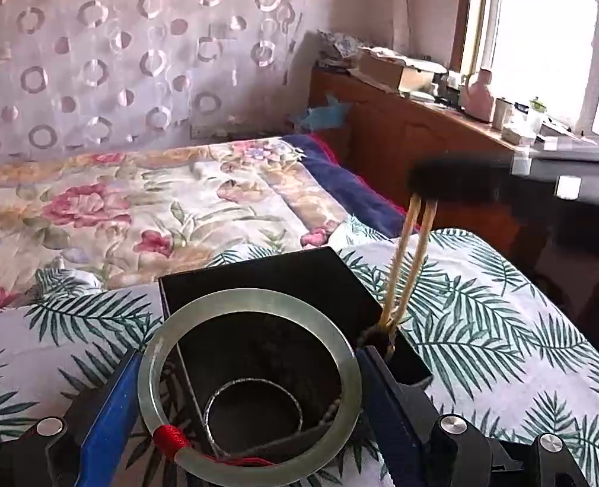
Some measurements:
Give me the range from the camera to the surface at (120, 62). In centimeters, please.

153.9 centimeters

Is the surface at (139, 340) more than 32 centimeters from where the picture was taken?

No

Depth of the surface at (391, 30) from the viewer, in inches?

70.8 inches

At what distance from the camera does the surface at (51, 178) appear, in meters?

0.993 meters

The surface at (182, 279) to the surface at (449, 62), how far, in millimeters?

2011 millimeters

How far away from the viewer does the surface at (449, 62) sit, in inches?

67.0 inches

